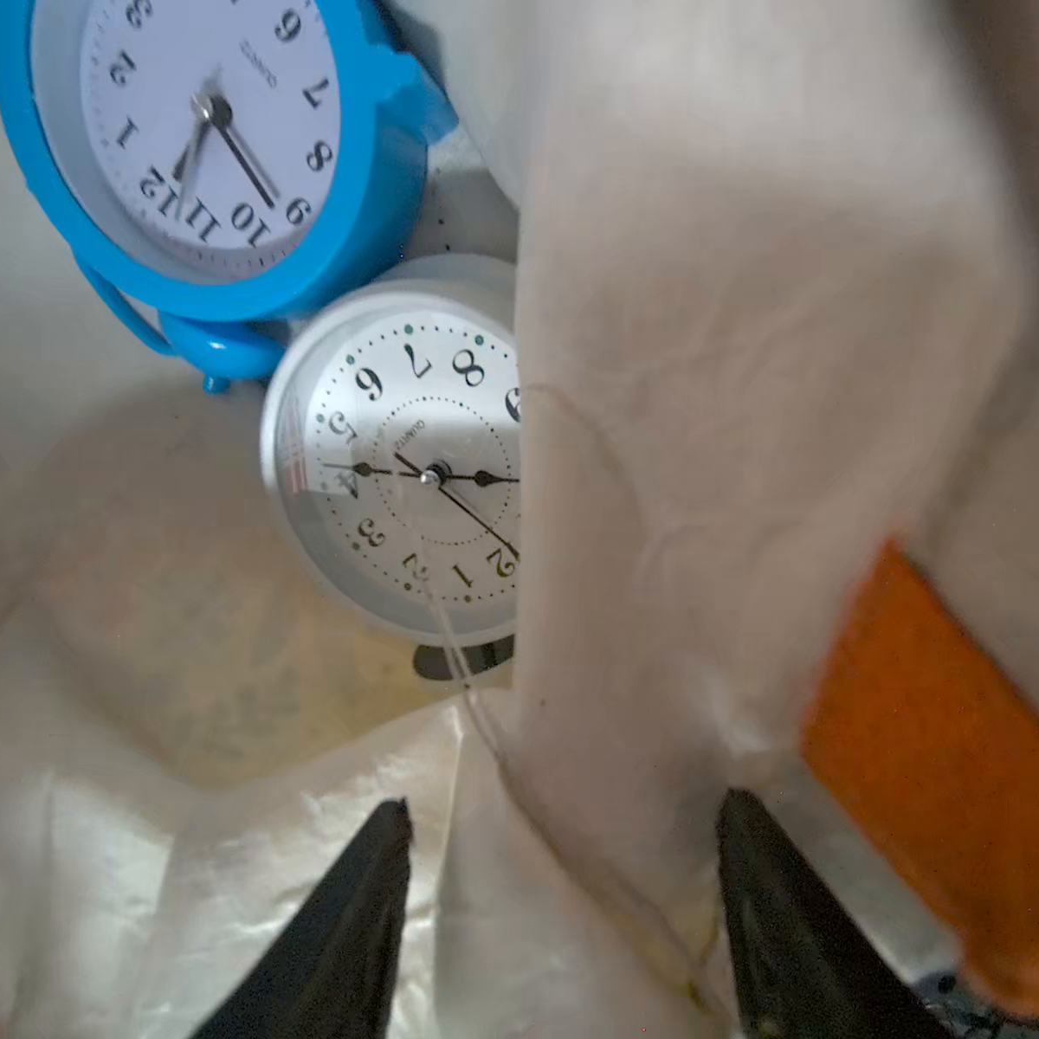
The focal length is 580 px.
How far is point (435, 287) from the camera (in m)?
0.148
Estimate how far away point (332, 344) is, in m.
0.158
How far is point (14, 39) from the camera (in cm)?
15.4
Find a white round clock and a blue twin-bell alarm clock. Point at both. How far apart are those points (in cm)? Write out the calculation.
White round clock: at (401, 468), depth ~ 17.3 cm
Blue twin-bell alarm clock: at (204, 135), depth ~ 15.9 cm
Difference across the image ~ 9.8 cm
Depth difference = 17.3 - 15.9 = 1.4 cm
Total distance = sqrt(difference across the image**2 + depth difference**2) = sqrt(9.8**2 + 1.4**2) = 9.9 cm
